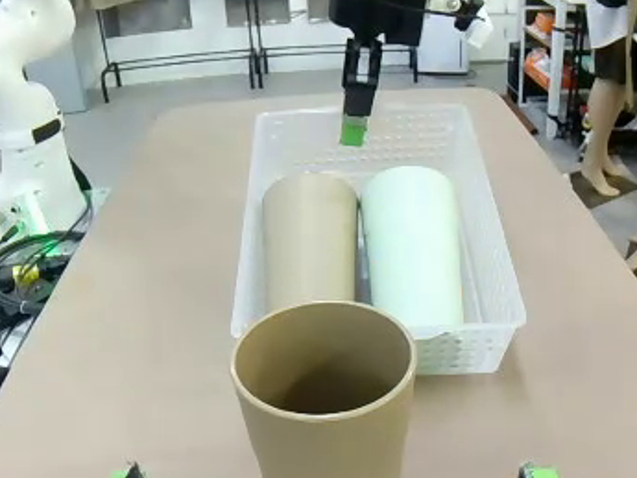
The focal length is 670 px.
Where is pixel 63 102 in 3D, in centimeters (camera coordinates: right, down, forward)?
(-156.8, -85.9, 390.3)

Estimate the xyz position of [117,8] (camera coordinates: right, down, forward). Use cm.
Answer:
(-128.6, -149.2, 402.2)

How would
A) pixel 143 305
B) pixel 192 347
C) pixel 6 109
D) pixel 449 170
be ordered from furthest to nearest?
pixel 6 109
pixel 449 170
pixel 143 305
pixel 192 347

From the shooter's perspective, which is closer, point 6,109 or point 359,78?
point 359,78

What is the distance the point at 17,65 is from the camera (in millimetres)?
917

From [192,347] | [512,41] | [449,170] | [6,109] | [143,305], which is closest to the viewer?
[192,347]

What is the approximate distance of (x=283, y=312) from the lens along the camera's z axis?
13.25 inches

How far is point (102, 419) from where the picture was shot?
0.495 m

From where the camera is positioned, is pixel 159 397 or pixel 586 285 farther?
pixel 586 285

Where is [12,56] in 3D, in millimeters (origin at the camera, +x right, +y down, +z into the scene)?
(-447, -273, 893)

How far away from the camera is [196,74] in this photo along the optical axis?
4.218 m

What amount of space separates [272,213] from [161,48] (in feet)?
12.814

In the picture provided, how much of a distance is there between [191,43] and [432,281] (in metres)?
3.953

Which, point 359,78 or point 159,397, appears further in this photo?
point 359,78

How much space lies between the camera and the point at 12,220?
3.303 feet

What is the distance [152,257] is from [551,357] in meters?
0.421

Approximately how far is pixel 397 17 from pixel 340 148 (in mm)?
161

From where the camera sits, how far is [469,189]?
0.623 m

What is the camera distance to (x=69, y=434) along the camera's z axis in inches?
19.01

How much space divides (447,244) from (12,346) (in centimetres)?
60.3

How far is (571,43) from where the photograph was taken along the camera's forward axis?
2.833m

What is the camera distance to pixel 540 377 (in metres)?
0.505

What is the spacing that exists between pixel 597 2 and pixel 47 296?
2.050 m
